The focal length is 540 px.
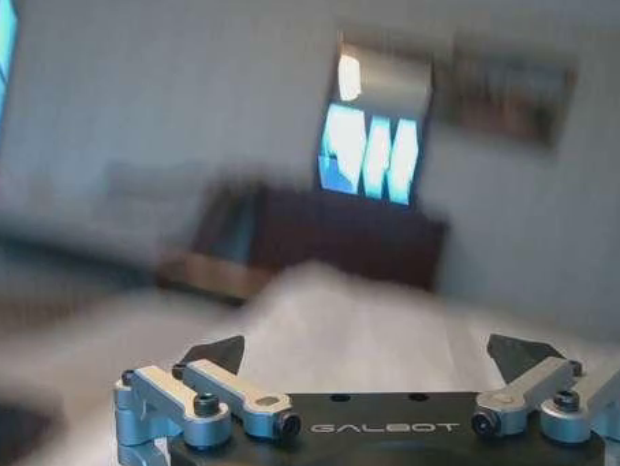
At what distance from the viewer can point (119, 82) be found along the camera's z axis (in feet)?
12.873

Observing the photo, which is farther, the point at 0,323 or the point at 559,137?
the point at 559,137

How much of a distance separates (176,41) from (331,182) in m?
1.494

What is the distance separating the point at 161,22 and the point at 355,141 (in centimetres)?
163.6

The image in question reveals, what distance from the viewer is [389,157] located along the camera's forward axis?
359.9 cm

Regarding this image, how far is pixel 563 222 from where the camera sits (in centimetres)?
345.2

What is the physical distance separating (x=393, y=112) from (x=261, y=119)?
0.918m

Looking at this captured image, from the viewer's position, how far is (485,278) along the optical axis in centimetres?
355.3

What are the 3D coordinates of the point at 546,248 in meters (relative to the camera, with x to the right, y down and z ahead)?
(1.565, 0.099, 3.477)

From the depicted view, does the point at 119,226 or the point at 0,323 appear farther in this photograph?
the point at 119,226

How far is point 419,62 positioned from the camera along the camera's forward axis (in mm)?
3543

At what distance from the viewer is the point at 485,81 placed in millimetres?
3487

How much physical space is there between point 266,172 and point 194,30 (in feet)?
3.742

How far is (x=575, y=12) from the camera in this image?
3369 mm

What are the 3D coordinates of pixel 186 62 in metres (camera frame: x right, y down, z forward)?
(-0.873, -1.210, 3.832)

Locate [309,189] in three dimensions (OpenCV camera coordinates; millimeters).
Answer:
(-3, -298, 3655)

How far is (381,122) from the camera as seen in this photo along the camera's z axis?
359.4cm

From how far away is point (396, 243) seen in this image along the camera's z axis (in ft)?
10.384

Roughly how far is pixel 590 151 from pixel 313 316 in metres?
2.851

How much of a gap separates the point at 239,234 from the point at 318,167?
2.389 feet
